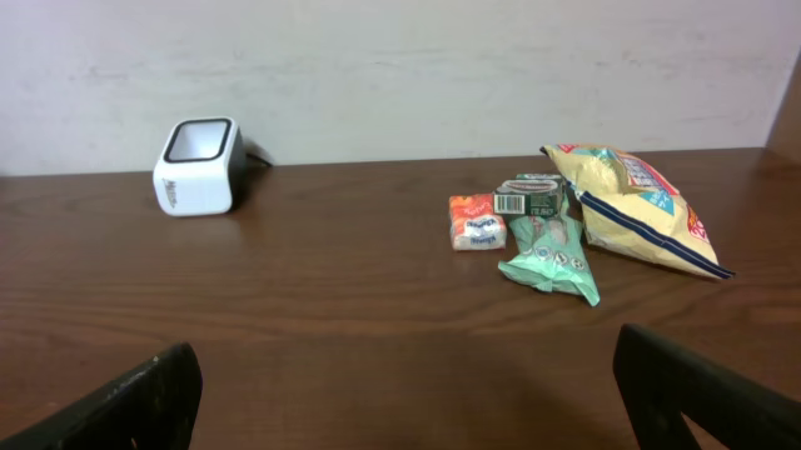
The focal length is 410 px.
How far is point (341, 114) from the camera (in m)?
0.571
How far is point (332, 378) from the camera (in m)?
0.290
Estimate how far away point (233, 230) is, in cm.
46.5
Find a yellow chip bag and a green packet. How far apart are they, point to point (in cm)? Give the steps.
Yellow chip bag: at (643, 224), depth: about 34.8 cm
Green packet: at (548, 268), depth: about 33.8 cm
Difference across the image: about 9.4 cm
Depth difference = 34.8 - 33.8 = 1.0 cm
Total distance = sqrt(difference across the image^2 + depth difference^2) = sqrt(9.4^2 + 1.0^2) = 9.5 cm
